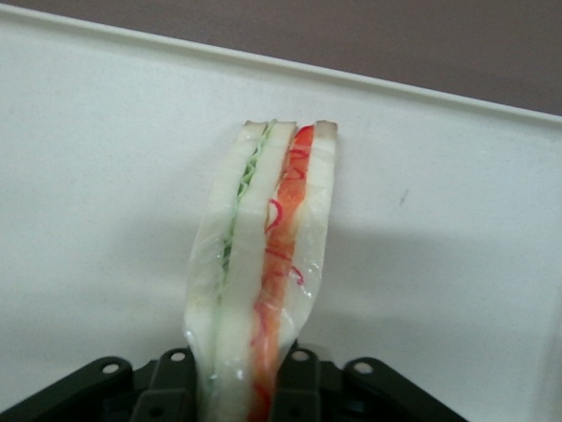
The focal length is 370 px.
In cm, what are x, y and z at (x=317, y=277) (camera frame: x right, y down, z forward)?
(1.3, 2.4, 13.2)

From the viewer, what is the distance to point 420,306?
8.24 inches

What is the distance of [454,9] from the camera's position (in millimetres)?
197

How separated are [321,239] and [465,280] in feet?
0.39

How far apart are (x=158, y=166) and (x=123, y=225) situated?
1.43 inches

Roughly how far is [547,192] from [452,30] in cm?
10.5

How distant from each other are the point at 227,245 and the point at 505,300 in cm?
17.2

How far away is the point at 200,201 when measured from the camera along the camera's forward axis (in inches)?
7.74

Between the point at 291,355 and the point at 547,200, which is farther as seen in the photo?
the point at 547,200

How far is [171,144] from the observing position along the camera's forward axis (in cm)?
19.3

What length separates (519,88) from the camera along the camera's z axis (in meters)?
0.20

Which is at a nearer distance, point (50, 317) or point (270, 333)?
point (270, 333)

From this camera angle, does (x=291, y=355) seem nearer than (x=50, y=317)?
Yes

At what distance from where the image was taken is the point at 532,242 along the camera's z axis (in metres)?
0.21

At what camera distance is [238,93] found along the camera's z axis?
0.19m

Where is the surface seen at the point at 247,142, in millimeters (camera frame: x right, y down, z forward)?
(-15, -31, 169)

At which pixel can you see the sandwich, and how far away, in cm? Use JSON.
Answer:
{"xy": [263, 261], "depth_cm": 13.0}

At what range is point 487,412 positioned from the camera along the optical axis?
21.8cm
